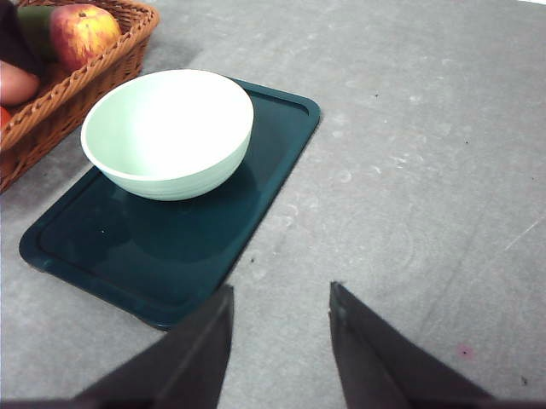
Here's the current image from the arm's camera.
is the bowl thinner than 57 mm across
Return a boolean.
false

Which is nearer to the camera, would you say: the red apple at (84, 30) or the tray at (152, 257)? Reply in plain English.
The closer one is the tray.

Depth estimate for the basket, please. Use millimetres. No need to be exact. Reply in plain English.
It's 339 mm away.

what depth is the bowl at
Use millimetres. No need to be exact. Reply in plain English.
About 348 mm from the camera.

